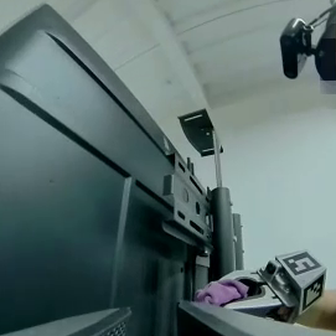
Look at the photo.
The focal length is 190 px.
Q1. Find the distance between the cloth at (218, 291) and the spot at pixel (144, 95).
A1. 193.2 cm.

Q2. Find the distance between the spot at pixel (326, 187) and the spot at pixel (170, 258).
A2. 130.4 cm.

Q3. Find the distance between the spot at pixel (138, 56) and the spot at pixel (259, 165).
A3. 132.5 cm.

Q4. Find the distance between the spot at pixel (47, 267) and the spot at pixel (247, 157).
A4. 152.1 cm.

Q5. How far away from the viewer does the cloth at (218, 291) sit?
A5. 22.4 cm.

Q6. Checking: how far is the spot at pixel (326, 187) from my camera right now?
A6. 109.1 cm.

